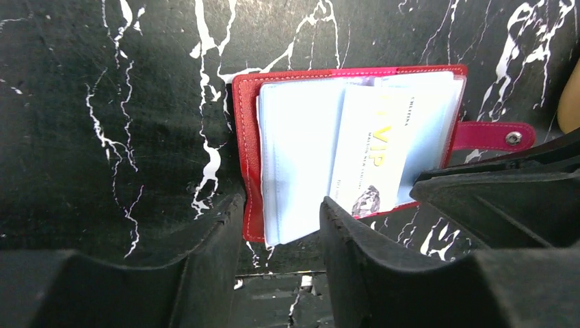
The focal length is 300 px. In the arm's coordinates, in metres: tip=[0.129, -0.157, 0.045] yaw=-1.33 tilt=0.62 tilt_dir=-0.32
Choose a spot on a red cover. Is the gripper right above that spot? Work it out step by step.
Red cover: pixel (476, 136)
Where the gripper would land: (266, 184)
Gap right in the image ≈ 0.155 m
Gap up in the image ≈ 0.015 m
Image right, in the arm's axes = (cos(yaw), sin(yaw)) = (cos(-1.33), sin(-1.33)) = (0.238, -0.971)
Image up, in the arm's axes = (-sin(yaw), cos(yaw)) = (0.971, 0.238)
Move = gap right × image right + gap up × image up = 0.155 × (0.238, -0.971) + 0.015 × (0.971, 0.238) = (0.051, -0.147) m
New position = tip + move = (0.129, -0.157) + (0.051, -0.147) = (0.180, -0.304) m
Length of the move = √(0.051² + (-0.147)²) = 0.156 m
Lined up (within 0.02 m)? 0.156 ≥ 0.02, so no
